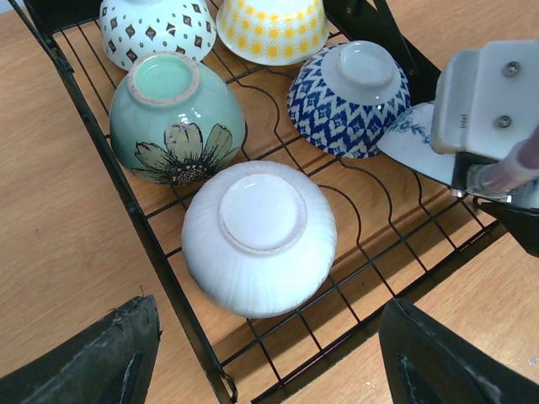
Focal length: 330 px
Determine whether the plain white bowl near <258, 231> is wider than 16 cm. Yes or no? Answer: no
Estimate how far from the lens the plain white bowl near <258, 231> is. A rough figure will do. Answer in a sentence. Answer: The estimated depth of the plain white bowl near <258, 231> from the camera is 20 cm.
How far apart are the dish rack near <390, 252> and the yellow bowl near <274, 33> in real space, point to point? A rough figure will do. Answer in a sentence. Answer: The actual distance between the dish rack near <390, 252> and the yellow bowl near <274, 33> is close to 23 cm.
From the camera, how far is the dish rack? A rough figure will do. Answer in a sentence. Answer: From the lens, the dish rack is about 29 cm away.
